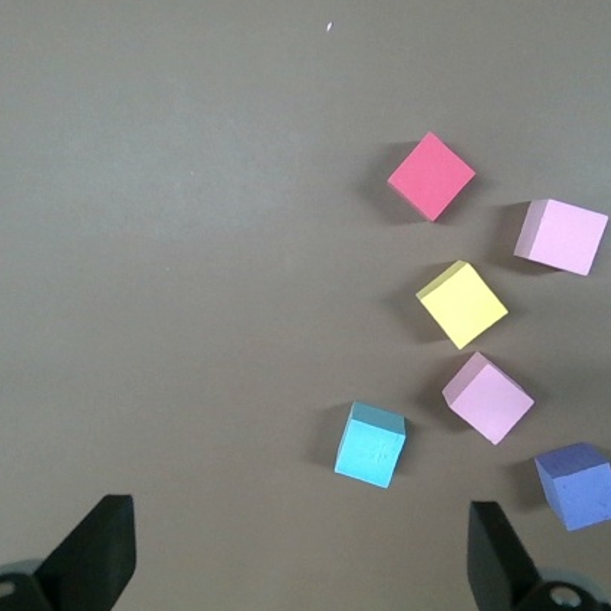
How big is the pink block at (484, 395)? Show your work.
True size ~ 7.9 cm
Endpoints: (457, 373), (516, 423)
Size in pixels = sqrt((516 - 457)**2 + (423 - 373)**2) = 77 px
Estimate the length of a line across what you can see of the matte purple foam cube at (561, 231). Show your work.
True size ~ 6.0 cm
Endpoints: (551, 266), (570, 205)
Size in pixels = sqrt((570 - 551)**2 + (266 - 205)**2) = 64 px
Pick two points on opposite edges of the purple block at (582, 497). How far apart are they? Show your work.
True size ~ 8.2 cm
Endpoints: (568, 447), (590, 525)
Size in pixels = sqrt((590 - 568)**2 + (525 - 447)**2) = 81 px
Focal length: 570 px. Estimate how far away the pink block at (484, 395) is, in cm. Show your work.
Distance from the camera = focal length * true size / size in pixels = 570 * 7.9 / 77 = 58.5 cm
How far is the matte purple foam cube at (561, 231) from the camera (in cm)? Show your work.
Distance from the camera = focal length * true size / size in pixels = 570 * 6.0 / 64 = 53.4 cm
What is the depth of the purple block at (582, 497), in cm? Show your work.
Distance from the camera = focal length * true size / size in pixels = 570 * 8.2 / 81 = 57.7 cm
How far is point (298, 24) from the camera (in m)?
0.582
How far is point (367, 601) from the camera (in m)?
0.679
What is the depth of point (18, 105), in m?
0.609
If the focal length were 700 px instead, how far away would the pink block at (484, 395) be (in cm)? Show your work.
Distance from the camera = focal length * true size / size in pixels = 700 * 7.9 / 77 = 71.8 cm
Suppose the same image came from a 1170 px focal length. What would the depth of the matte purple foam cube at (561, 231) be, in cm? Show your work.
Distance from the camera = focal length * true size / size in pixels = 1170 * 6.0 / 64 = 109.7 cm
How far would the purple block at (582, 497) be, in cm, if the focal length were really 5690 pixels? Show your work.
Distance from the camera = focal length * true size / size in pixels = 5690 * 8.2 / 81 = 576.0 cm
